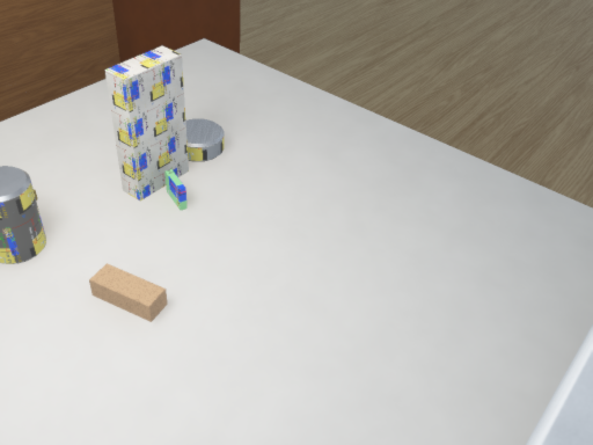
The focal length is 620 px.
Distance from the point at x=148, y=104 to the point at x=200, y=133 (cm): 16.9
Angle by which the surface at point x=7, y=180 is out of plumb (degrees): 90
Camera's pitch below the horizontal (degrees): 40
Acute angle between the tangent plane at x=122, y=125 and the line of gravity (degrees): 0
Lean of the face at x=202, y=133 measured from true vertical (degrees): 90
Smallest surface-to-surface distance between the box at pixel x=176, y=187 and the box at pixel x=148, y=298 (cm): 16.0
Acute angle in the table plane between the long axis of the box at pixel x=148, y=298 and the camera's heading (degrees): 67
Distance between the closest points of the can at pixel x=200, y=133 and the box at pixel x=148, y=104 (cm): 1.6
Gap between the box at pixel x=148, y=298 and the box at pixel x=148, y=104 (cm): 16.1
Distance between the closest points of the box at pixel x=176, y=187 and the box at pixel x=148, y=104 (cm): 1.3
